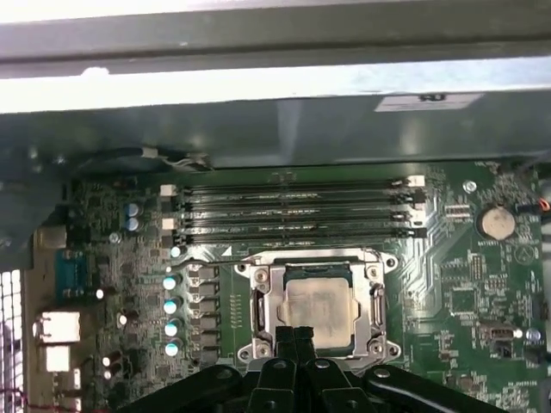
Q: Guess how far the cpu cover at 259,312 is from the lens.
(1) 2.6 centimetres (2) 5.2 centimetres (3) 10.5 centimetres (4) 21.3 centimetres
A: (4) 21.3 centimetres
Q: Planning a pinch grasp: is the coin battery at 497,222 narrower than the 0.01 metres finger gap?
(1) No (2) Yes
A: (1) No
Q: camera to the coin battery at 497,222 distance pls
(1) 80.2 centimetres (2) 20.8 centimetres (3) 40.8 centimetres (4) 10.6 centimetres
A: (2) 20.8 centimetres
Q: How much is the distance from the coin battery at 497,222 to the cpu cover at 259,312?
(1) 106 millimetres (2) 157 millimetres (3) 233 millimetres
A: (2) 157 millimetres
